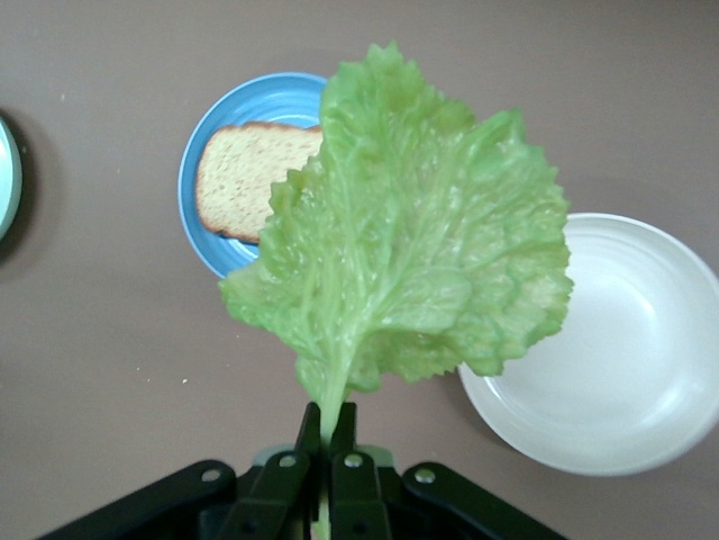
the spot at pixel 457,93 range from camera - 38.3 centimeters.
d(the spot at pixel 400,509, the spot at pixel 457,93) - 35.9 centimeters.
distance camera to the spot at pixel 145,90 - 45.0 centimeters.
